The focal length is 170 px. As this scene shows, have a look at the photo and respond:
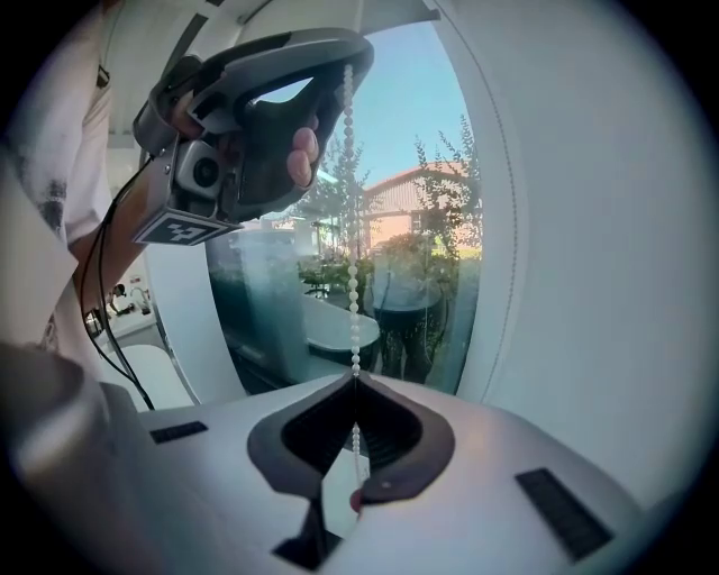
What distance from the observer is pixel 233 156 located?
7.5 centimetres

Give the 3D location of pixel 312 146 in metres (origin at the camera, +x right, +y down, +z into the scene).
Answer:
(-0.028, -0.084, 0.081)

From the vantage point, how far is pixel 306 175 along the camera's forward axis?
89 mm

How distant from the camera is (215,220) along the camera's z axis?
0.288ft

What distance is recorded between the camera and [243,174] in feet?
0.264

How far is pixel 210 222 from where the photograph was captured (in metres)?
0.086

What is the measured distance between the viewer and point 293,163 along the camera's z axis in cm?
7.8

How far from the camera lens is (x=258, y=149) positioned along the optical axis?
7.6cm

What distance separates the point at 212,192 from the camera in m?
0.076

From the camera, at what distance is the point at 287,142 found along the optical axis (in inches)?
3.01
